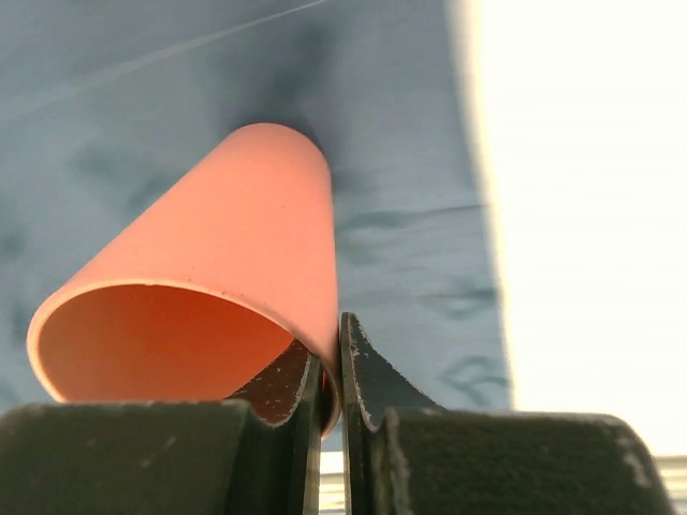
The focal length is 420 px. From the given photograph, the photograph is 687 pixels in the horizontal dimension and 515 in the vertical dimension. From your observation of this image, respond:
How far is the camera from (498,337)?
0.961 ft

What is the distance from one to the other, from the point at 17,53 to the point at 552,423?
255 mm

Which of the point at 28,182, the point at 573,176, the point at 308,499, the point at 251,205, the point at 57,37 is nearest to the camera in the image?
the point at 308,499

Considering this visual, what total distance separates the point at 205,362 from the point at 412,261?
141mm

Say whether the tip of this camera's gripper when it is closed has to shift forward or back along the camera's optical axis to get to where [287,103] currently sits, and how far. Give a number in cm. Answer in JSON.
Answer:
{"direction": "forward", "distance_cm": 5.1}

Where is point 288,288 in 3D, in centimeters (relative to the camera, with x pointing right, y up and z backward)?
(-1.4, -0.7, -10.8)

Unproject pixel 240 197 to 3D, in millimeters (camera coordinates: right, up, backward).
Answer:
(-32, 20, -132)

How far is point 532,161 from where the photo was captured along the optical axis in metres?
0.21

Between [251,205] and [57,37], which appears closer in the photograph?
[251,205]

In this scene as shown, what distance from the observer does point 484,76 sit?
0.618ft

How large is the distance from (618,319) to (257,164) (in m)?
0.26

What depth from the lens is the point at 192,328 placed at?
0.16m

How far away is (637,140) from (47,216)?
32.5cm

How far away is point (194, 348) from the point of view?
15.7 cm

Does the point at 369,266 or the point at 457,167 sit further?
the point at 369,266

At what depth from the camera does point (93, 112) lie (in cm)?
20.8

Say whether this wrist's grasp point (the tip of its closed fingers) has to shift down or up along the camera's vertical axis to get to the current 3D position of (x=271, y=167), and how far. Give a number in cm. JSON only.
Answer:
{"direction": "up", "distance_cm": 5.6}

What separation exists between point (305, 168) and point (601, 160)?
0.15m

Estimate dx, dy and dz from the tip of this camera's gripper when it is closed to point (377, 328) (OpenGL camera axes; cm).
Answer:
(2.7, -2.7, -14.5)

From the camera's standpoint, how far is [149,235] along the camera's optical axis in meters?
0.11

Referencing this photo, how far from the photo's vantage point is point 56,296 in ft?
0.32

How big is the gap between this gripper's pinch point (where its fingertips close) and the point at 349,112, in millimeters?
105

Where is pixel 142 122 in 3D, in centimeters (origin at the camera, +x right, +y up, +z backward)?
(-10.1, 7.0, -21.0)

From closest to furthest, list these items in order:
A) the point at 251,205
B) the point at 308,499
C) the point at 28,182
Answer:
the point at 308,499 → the point at 251,205 → the point at 28,182

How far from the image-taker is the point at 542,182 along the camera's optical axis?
21.9cm

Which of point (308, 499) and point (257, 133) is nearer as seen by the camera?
point (308, 499)

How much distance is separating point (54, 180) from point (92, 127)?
0.154ft
